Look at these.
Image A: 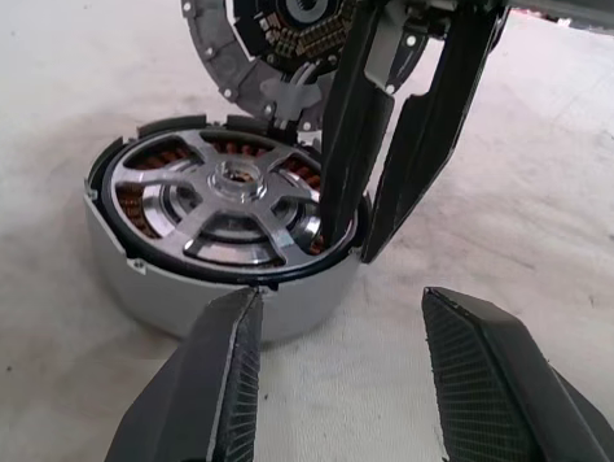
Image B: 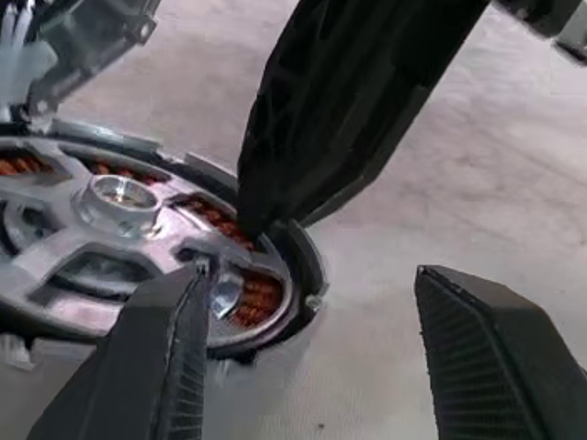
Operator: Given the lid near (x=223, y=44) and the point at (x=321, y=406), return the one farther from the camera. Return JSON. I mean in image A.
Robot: {"result": "lid near (x=223, y=44)"}
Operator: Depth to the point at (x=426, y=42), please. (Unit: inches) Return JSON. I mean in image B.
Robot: {"result_in": 5.3}
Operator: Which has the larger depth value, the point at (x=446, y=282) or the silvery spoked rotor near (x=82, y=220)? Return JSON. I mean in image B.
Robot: {"result": "silvery spoked rotor near (x=82, y=220)"}
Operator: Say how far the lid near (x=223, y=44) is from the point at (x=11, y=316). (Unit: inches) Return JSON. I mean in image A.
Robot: {"result_in": 4.0}
